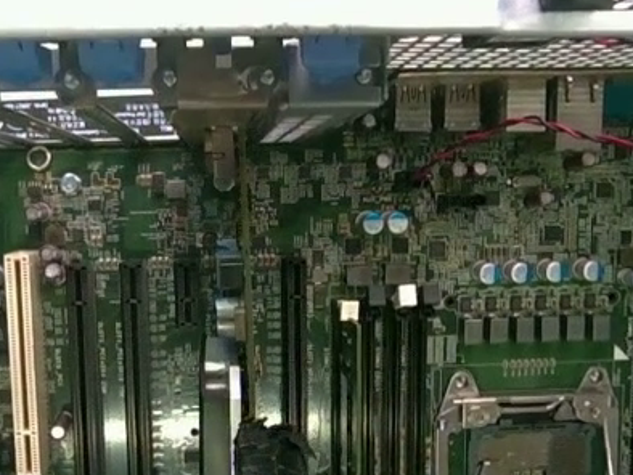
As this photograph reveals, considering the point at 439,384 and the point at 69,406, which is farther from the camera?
the point at 439,384

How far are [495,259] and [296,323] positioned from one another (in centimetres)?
8.3

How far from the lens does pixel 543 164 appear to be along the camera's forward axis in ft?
0.85

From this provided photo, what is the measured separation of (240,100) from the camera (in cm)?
13.2

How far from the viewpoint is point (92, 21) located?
8.9 cm

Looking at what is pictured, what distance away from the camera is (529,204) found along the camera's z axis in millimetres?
258

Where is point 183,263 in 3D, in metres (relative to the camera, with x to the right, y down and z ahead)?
(-0.050, 0.010, 0.236)

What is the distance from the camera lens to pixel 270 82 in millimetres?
133

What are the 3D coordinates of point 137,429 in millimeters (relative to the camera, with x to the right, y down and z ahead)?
(-70, 75, 239)

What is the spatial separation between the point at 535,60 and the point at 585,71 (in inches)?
1.10

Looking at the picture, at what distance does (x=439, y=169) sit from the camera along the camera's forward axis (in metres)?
0.25

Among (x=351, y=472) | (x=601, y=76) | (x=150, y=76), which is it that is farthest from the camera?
(x=351, y=472)

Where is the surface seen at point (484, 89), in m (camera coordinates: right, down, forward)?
(0.060, -0.053, 0.237)

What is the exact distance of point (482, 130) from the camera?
0.24m

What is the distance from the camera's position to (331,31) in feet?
0.31

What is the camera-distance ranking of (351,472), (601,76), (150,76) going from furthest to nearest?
(351,472), (601,76), (150,76)

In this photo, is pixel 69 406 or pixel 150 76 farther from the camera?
pixel 69 406

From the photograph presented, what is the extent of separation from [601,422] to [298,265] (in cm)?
14.0

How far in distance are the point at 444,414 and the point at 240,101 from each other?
6.87 inches

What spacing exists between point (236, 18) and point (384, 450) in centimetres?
20.5

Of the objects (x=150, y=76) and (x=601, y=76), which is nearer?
(x=150, y=76)

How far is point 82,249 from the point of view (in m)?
0.23
